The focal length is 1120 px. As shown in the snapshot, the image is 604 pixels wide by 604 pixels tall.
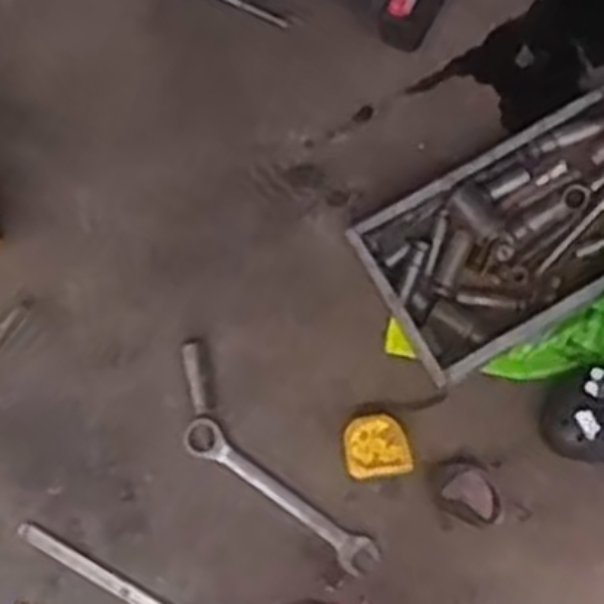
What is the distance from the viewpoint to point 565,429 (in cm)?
119.5

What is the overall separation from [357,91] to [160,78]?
24.5 cm

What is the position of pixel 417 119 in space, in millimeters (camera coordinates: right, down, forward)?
(136, -215, 1298)

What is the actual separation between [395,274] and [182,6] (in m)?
0.427

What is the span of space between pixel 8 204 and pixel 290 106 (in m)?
0.350

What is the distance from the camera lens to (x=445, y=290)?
1250 millimetres

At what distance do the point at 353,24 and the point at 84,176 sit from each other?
369mm

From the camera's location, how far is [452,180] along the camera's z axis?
122.2 cm

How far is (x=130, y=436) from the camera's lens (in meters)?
1.305

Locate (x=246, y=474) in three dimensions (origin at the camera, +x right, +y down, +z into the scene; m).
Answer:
(-0.061, 0.191, 1.268)

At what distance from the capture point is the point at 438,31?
1.324 meters

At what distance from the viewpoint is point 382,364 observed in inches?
50.11

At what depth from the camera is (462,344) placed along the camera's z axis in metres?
1.234

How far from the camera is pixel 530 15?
1.311m

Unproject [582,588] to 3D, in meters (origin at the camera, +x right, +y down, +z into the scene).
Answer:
(0.302, 0.307, 1.212)

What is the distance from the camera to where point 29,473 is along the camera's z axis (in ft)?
4.295

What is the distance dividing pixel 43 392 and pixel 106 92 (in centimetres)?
36.8

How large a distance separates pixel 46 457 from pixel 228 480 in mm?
216
